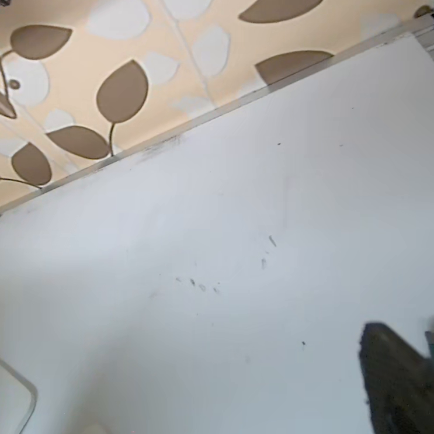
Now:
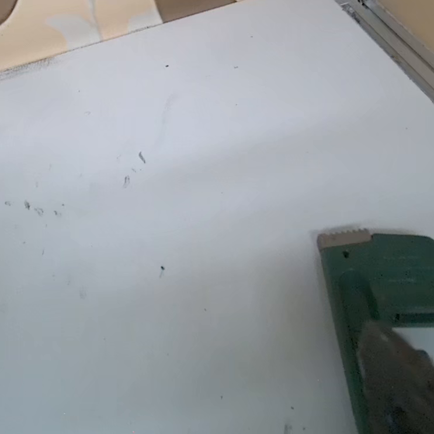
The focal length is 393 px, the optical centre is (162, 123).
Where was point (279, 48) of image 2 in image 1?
[382, 120]
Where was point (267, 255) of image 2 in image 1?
hidden
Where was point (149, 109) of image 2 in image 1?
[271, 189]
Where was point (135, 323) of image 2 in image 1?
[290, 385]
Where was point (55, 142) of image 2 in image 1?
[201, 222]
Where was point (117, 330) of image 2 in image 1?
[277, 390]
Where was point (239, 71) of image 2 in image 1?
[346, 147]
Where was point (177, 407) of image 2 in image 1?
out of view
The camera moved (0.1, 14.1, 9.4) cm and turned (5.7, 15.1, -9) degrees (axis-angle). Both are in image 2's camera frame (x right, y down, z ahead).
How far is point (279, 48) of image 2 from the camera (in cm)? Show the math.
Match in image 1: (382, 120)
Lens distortion: small, but non-square pixels can throw off triangulation
Estimated depth ≈ 38.9 cm
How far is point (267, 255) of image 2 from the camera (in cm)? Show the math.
Match in image 1: hidden, so can't triangulate
Estimated depth ≈ 24.5 cm
